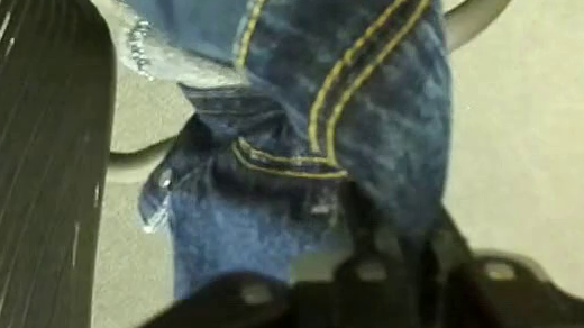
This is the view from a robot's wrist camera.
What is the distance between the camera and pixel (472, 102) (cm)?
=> It's roughly 161.8 cm from the lens.
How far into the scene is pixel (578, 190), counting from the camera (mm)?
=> It's roughly 1875 mm from the lens.
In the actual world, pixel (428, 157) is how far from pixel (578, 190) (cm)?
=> It comes to 183.1 cm.
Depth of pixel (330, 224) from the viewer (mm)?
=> Its depth is about 164 mm.
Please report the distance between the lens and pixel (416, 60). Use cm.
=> 14.6 cm or so.
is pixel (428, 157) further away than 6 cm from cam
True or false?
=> True.
